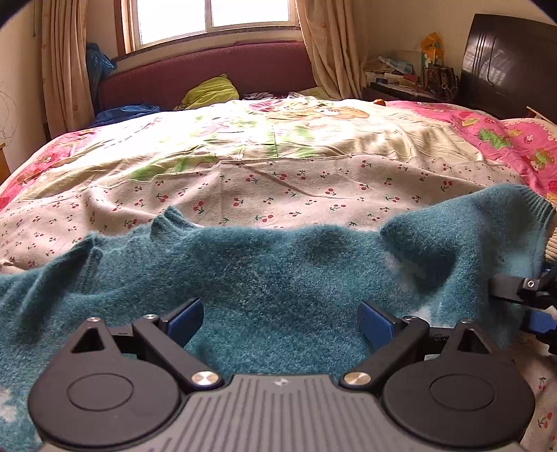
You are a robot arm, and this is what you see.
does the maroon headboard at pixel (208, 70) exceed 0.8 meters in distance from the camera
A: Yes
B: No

A

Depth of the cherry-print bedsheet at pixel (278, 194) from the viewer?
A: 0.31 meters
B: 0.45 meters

A

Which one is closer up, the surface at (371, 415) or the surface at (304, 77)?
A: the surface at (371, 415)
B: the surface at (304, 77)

A

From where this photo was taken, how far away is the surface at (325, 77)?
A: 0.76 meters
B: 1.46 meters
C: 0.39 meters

B

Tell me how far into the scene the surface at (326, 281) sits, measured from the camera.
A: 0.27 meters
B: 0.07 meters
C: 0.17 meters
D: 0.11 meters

C

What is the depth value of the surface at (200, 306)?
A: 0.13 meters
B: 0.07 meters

A

